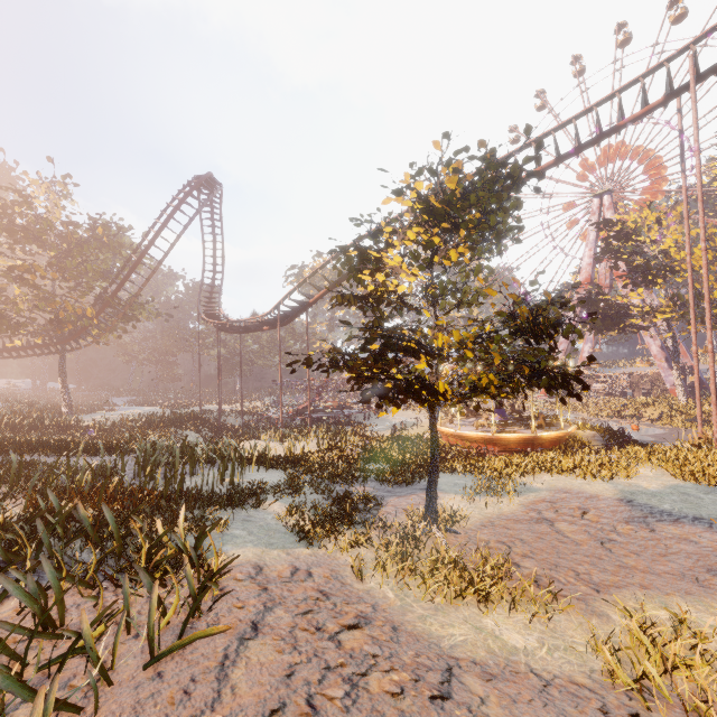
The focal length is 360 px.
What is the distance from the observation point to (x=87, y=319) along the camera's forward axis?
2952 centimetres

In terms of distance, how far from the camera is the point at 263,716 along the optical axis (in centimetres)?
273

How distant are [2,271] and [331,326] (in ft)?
150

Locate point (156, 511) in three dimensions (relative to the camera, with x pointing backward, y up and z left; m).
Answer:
(-7.15, -3.05, 4.03)

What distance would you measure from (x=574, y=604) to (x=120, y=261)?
40.9 m

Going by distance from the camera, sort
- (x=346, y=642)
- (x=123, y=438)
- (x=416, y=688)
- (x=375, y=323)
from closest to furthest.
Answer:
(x=416, y=688) → (x=346, y=642) → (x=375, y=323) → (x=123, y=438)

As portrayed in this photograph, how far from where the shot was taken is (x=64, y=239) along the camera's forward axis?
34.8 meters

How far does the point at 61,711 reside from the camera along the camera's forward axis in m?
2.63

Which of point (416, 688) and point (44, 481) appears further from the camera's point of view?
point (44, 481)

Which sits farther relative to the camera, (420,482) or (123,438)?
(123,438)

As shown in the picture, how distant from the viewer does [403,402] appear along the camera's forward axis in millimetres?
6613

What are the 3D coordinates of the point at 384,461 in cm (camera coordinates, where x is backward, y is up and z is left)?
(-1596, -456, -117)

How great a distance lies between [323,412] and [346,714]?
108 ft

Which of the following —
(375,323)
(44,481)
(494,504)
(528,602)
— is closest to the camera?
(528,602)

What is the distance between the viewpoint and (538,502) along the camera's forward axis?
9430mm

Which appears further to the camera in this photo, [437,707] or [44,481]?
[44,481]

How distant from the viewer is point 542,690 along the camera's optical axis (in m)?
3.53

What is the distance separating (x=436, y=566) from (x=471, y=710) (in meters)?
2.78

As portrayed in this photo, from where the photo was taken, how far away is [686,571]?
614 cm

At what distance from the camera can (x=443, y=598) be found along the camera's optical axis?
5.09 metres

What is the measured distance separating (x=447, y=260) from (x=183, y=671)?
6446 millimetres

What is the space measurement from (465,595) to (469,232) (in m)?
5.87

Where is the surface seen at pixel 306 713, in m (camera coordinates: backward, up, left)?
(-2.81, -2.78, 0.41)
